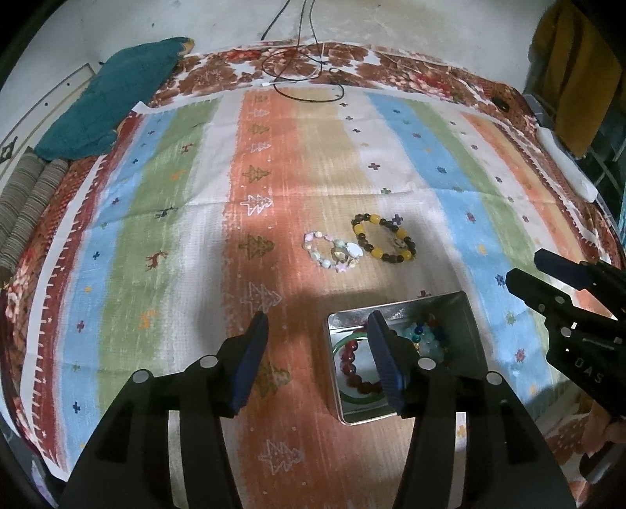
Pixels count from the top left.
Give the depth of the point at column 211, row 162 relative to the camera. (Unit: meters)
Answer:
It's roughly 0.352 meters from the lens.
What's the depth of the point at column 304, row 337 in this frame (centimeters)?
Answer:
About 23.2 centimeters from the camera.
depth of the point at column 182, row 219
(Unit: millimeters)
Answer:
Estimated at 292 millimeters.
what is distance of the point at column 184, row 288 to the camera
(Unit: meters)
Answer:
0.244 meters.
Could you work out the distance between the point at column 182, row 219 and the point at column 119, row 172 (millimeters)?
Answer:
Roughly 249 millimeters.
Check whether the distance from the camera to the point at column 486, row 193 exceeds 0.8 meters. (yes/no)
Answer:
no
